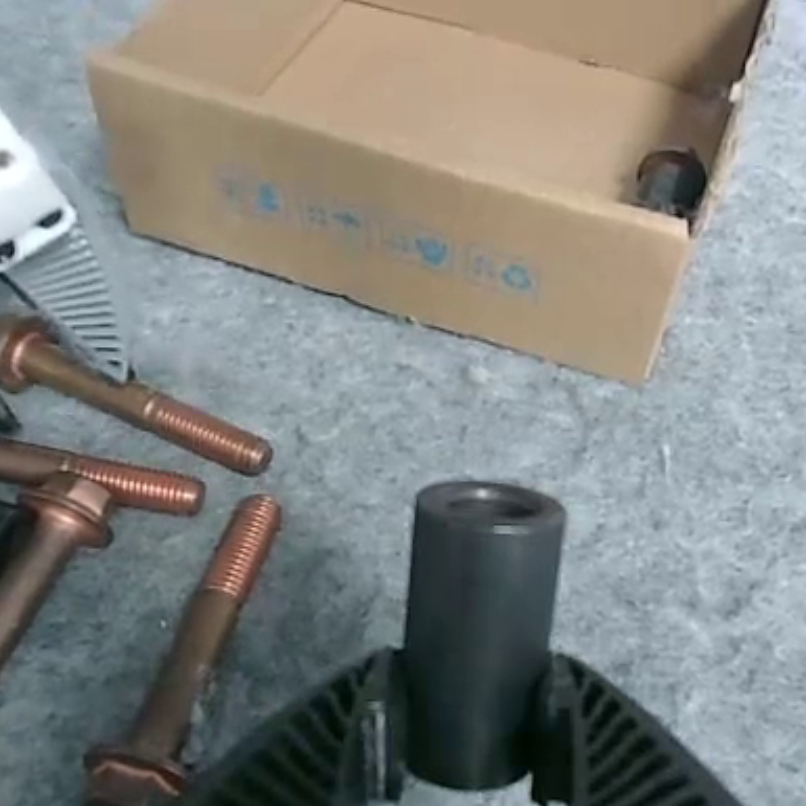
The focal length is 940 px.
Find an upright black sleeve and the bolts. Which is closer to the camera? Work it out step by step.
Upright black sleeve: pixel (478, 603), depth ≈ 11.8 cm
Bolts: pixel (191, 656), depth ≈ 18.6 cm
Compare the depths: 11.8 < 18.6
Closer: upright black sleeve
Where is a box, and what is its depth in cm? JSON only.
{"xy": [392, 248], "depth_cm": 23.5}
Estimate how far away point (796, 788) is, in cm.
18.8
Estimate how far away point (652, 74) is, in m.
0.330
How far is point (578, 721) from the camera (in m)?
0.114
